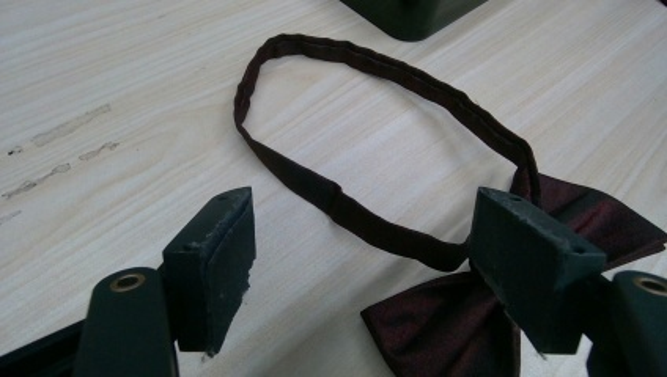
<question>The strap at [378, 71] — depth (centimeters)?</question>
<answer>~20.1 centimetres</answer>
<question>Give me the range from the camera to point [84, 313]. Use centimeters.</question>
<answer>~13.2 centimetres</answer>
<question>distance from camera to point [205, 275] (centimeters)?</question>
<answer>~6.9 centimetres</answer>
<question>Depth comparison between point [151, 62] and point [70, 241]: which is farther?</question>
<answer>point [151, 62]</answer>
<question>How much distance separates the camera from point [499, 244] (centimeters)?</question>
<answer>~8.8 centimetres</answer>
